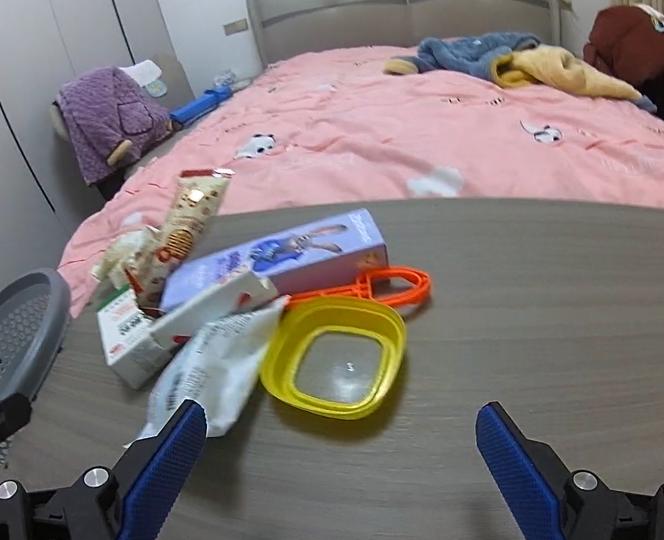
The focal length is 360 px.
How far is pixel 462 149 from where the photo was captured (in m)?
0.49

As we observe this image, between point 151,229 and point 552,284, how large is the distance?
31.0cm

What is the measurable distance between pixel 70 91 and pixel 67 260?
0.88 metres

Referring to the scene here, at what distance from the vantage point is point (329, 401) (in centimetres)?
17.7

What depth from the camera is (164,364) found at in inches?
8.43

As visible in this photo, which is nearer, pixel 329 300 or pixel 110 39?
pixel 329 300

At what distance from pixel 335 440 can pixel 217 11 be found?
8.743ft

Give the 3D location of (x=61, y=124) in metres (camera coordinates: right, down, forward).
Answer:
(-1.069, -0.611, 1.037)

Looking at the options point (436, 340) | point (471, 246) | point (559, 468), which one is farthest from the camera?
point (471, 246)

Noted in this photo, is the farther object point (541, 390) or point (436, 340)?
point (436, 340)

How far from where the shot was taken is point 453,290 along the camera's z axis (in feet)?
0.71

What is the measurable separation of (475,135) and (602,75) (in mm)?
765

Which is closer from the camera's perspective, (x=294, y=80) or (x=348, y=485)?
(x=348, y=485)

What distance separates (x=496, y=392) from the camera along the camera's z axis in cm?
15.9

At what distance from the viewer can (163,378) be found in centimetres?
17.2

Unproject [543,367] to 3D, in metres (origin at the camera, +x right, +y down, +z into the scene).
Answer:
(0.113, 0.050, 0.162)

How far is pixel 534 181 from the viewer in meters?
0.40

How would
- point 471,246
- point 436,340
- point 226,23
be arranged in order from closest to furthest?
point 436,340 → point 471,246 → point 226,23

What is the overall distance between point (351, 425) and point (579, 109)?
2.715 ft

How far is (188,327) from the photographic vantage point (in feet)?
0.67

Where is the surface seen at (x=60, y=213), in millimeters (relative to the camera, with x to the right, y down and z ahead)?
(-1224, -291, 1270)

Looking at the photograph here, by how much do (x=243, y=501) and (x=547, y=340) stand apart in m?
0.18

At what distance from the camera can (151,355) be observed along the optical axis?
0.20 metres
